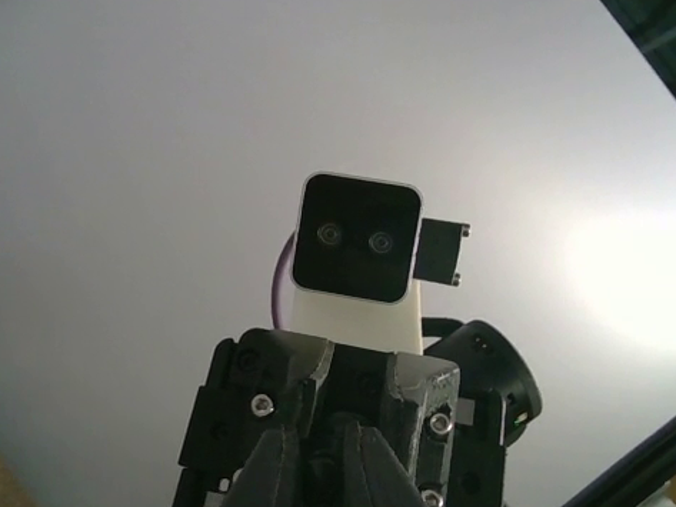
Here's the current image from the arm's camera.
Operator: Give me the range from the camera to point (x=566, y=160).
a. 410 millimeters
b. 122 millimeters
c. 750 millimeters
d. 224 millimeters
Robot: c
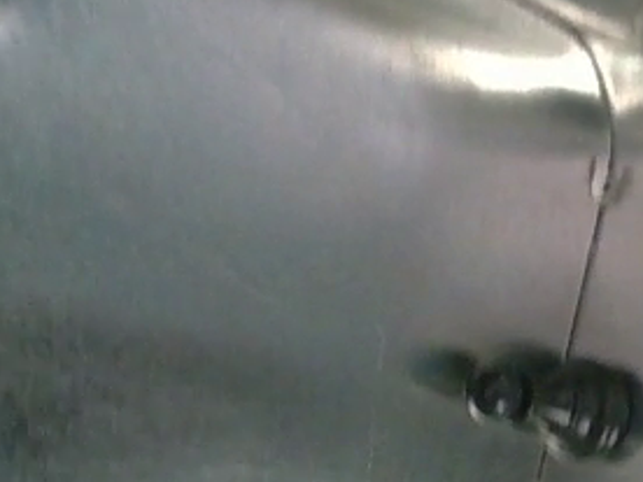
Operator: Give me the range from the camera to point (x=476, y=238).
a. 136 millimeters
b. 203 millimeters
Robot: a
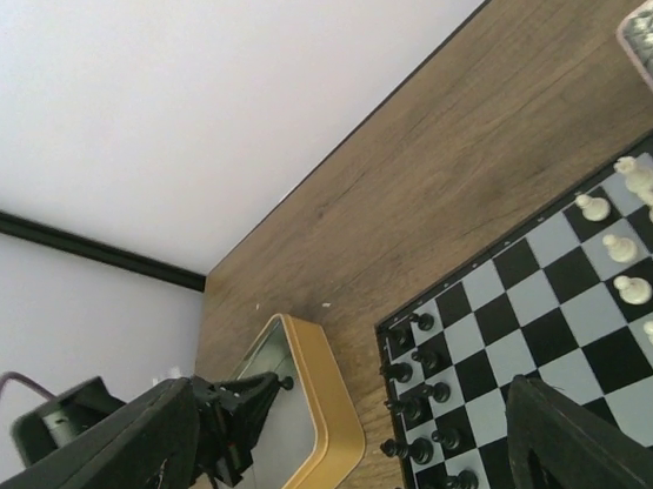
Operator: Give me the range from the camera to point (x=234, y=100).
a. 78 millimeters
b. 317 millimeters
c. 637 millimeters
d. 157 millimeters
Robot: c
